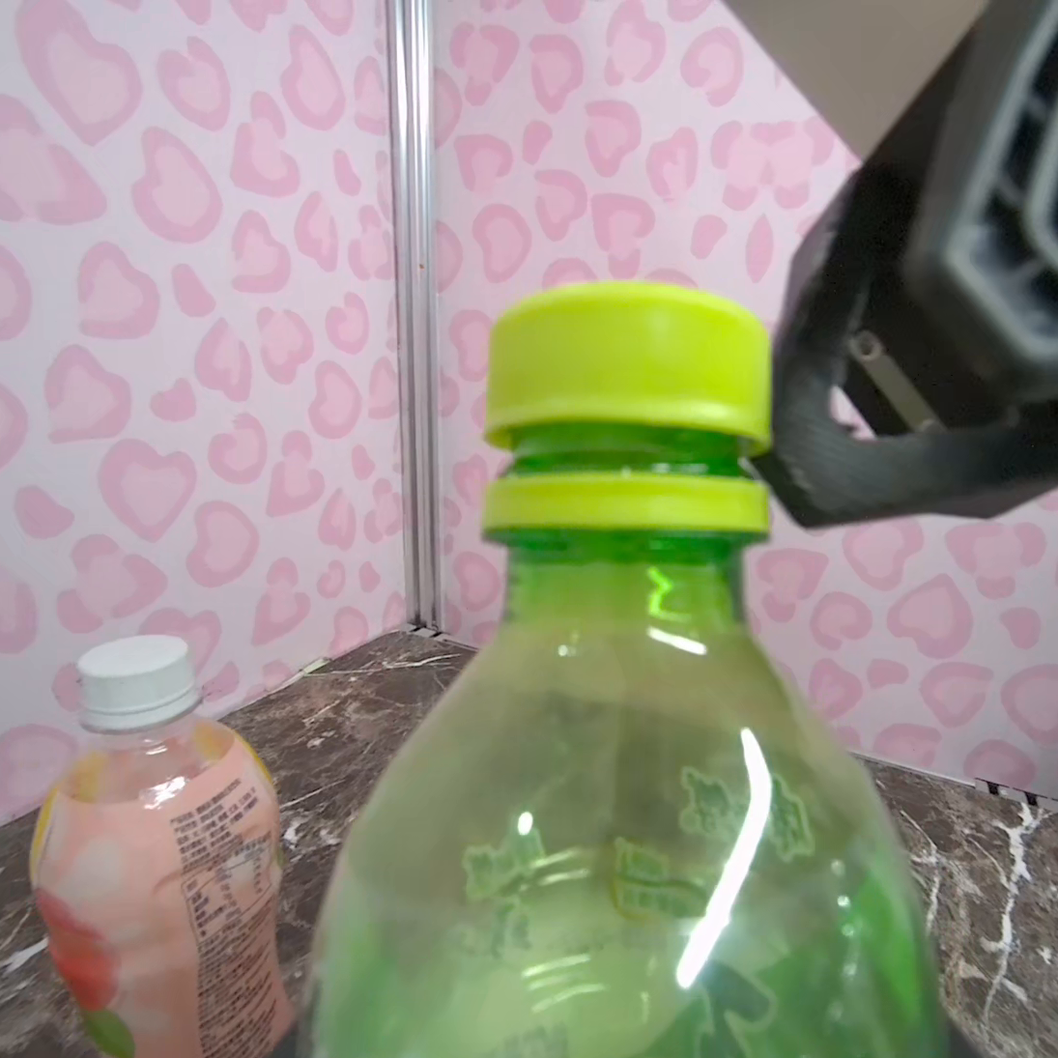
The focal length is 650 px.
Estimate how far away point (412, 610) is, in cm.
82.8
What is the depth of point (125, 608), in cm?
51.8
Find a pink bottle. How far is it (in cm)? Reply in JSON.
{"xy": [157, 859], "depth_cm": 20.0}
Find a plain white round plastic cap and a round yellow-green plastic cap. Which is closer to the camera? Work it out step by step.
Plain white round plastic cap: at (138, 686), depth ≈ 20.0 cm
Round yellow-green plastic cap: at (609, 352), depth ≈ 5.8 cm
Compare the depths: 5.8 < 20.0
Closer to the camera: round yellow-green plastic cap
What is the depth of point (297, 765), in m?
0.514
